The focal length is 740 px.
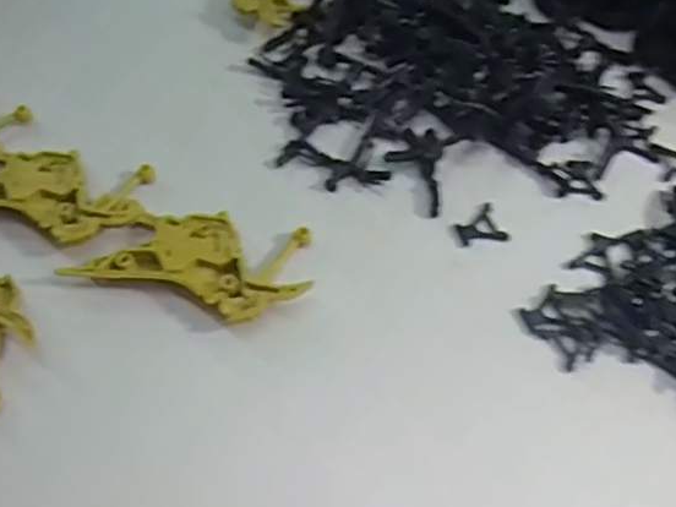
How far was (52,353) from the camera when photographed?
0.31 meters

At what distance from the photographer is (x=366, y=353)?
1.022 feet

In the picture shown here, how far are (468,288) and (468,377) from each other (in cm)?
3.9

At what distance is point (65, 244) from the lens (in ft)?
1.07

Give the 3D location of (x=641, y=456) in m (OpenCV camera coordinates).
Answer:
(0.116, 0.077, 0.281)

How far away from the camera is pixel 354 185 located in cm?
34.2

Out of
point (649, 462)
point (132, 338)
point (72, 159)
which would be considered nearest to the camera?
point (649, 462)

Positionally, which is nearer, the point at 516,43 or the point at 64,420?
the point at 64,420

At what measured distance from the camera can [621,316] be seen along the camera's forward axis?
29.9cm

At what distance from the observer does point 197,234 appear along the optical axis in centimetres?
32.3

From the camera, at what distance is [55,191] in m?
0.34

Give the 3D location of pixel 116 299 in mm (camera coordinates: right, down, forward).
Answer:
(-94, 20, 314)

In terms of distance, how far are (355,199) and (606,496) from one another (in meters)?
0.16

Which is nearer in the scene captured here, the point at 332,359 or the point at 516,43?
the point at 332,359

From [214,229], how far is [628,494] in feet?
0.65

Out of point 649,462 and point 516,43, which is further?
point 516,43

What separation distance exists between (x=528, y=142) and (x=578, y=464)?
5.74 inches

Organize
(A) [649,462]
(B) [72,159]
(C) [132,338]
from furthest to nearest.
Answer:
(B) [72,159] > (C) [132,338] > (A) [649,462]

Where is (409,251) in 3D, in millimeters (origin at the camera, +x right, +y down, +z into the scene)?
(32, -1, 326)

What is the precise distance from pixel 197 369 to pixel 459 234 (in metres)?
0.13

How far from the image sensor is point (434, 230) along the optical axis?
1.085 feet

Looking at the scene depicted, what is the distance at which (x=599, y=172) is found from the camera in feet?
1.12

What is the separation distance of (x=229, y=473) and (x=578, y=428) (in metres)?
0.14
